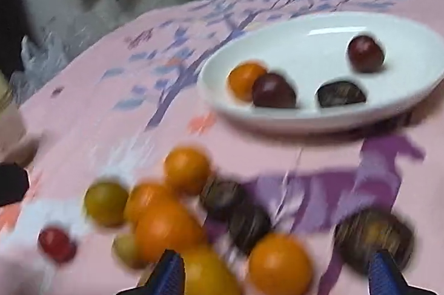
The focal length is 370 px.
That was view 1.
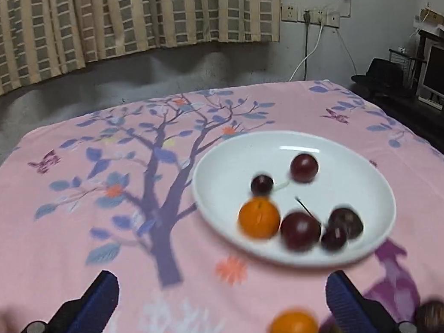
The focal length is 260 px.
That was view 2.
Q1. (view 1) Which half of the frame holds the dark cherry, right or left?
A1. right

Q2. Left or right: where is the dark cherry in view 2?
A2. right

